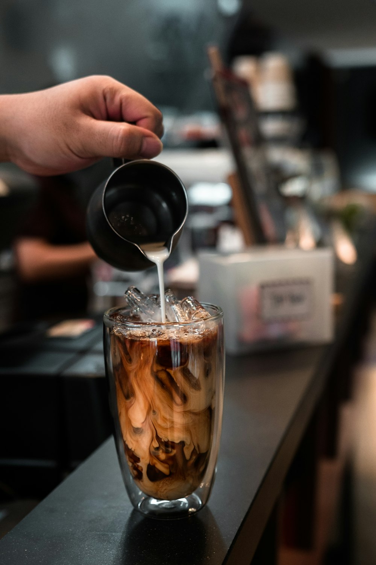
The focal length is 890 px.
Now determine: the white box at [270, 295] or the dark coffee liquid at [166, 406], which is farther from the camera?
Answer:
The white box is further away.
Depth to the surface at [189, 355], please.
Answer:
Depth: 63.5 cm.
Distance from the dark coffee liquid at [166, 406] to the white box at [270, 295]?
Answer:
Straight line: 43.4 cm.
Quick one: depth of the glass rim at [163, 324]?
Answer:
I'd say 63.4 cm.
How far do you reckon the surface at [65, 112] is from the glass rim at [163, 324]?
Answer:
~21.0 cm
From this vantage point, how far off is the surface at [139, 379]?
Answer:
It's 63.9 cm away.
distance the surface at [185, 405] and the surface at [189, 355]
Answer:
Around 3.7 cm, point to point.
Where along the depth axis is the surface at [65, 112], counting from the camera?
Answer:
72.6 cm or so.
